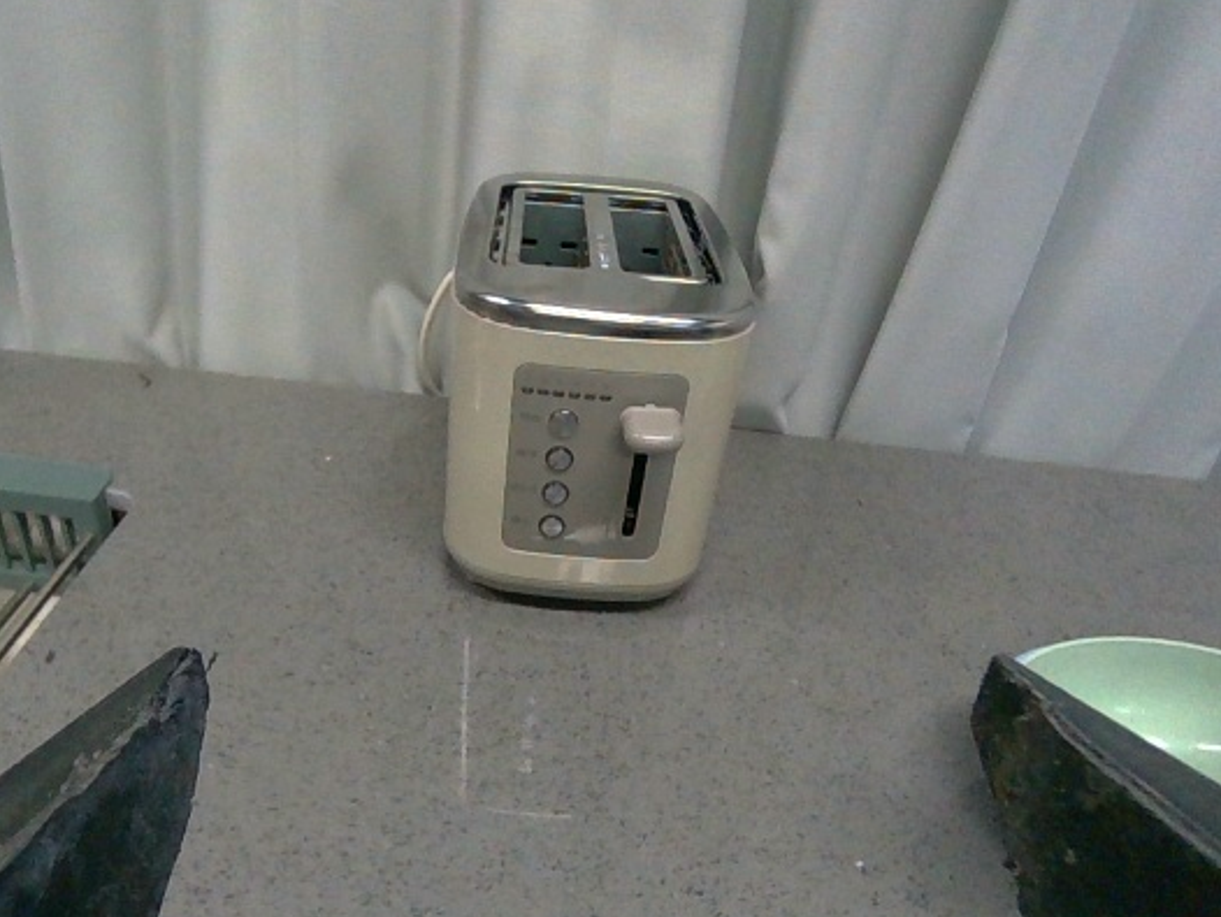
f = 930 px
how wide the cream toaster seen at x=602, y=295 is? 14.5 cm
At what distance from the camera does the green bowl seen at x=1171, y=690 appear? 44.1 cm
